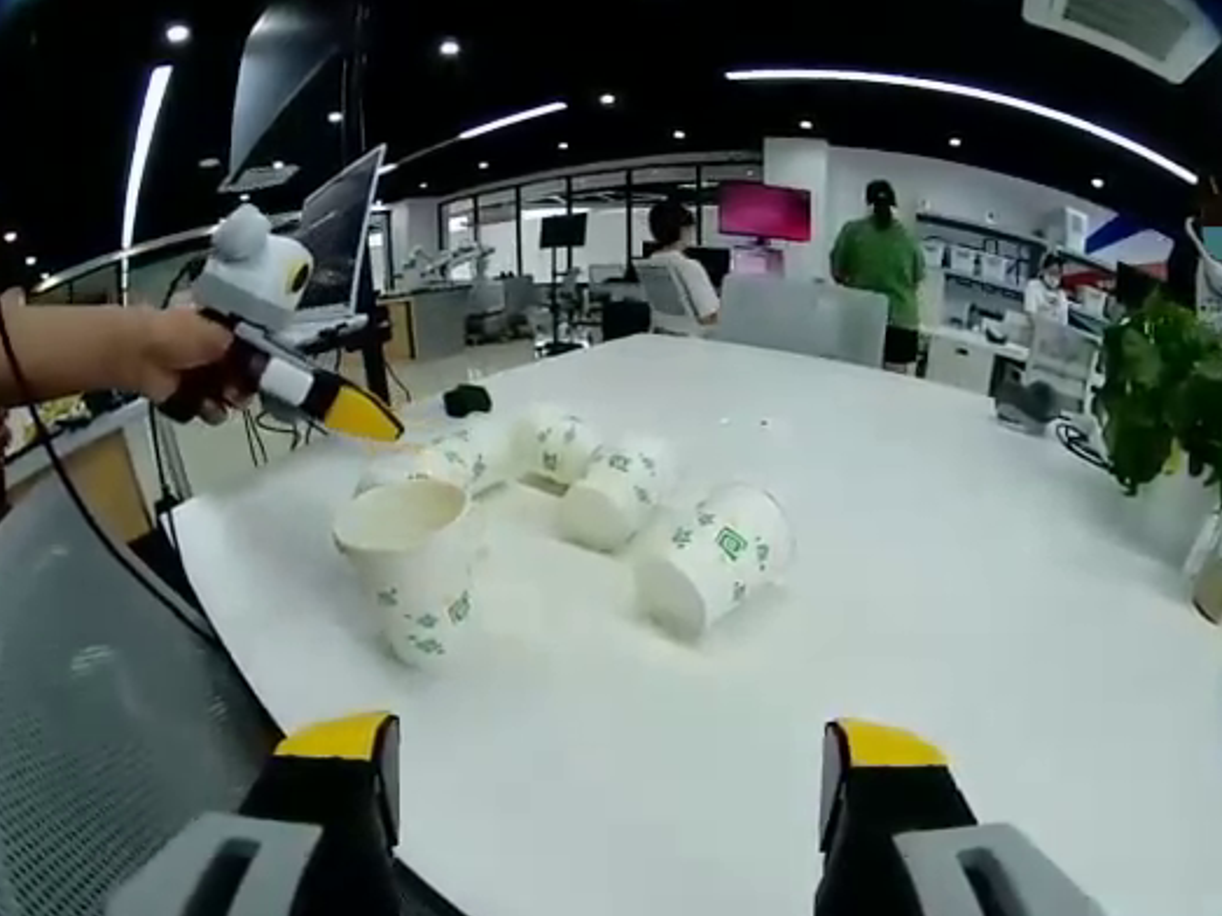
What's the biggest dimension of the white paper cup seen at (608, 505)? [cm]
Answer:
9.8 cm
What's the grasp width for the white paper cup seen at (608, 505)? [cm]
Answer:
5.3 cm
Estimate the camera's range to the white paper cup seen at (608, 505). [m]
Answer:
0.335 m
